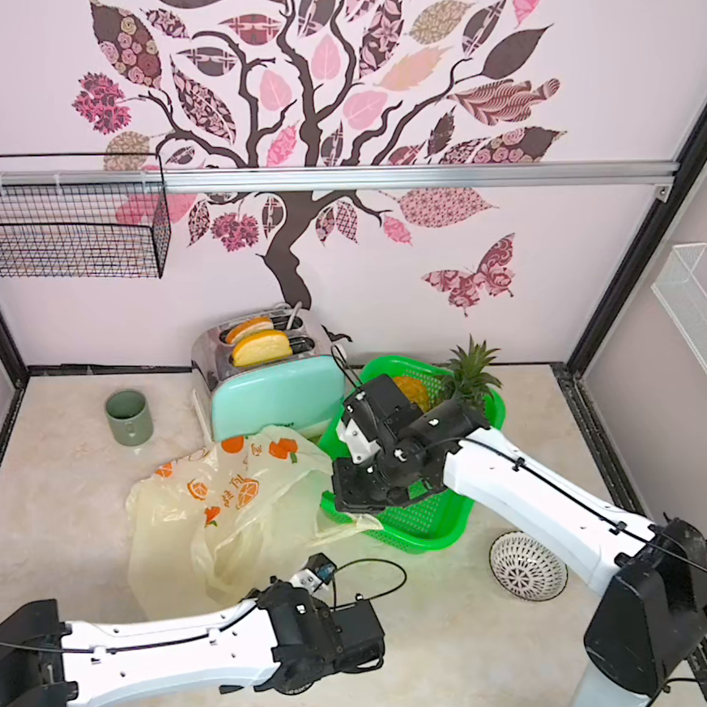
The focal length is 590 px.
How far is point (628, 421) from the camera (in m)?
1.12
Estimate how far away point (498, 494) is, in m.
0.55
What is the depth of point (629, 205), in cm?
101.7
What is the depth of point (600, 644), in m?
0.50
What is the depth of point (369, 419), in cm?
68.1
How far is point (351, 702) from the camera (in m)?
0.82
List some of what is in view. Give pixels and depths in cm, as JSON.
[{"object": "green ceramic cup", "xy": [127, 411], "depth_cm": 108.0}]
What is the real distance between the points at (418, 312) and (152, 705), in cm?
85.3
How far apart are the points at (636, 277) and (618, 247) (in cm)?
6.5
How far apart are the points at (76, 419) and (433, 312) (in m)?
0.74
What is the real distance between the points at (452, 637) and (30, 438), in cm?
83.0
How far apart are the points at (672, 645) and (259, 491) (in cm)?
55.3
